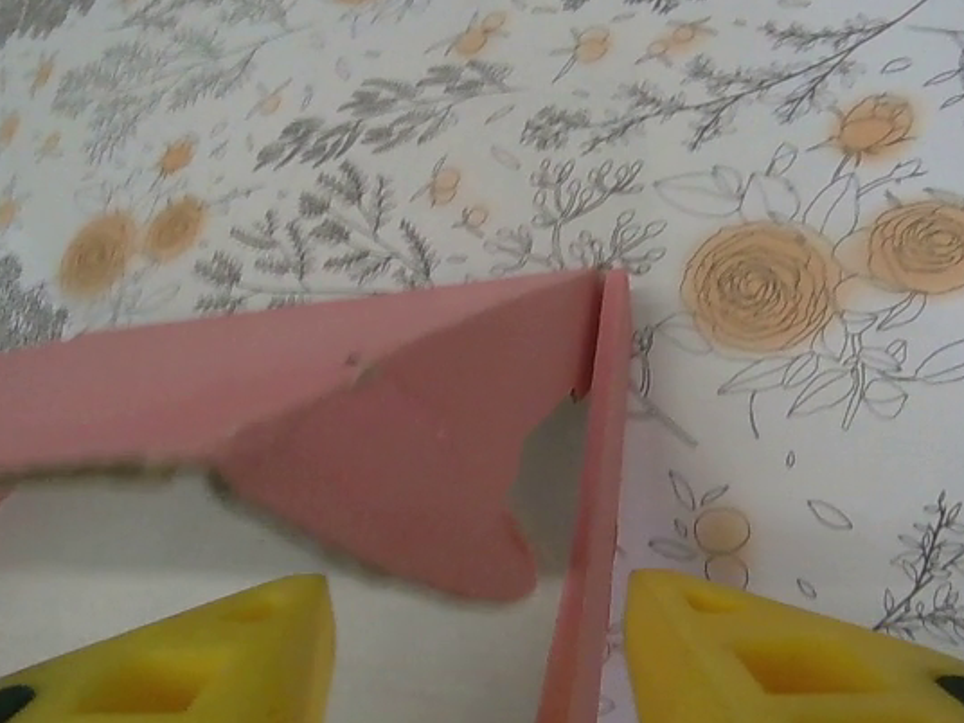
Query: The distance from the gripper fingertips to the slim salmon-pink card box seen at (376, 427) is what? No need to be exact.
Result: That's about 0.03 m.
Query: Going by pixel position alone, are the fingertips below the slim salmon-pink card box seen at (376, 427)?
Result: Yes.
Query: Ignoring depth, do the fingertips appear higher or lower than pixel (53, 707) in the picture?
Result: In the picture, the fingertips appear higher than pixel (53, 707).
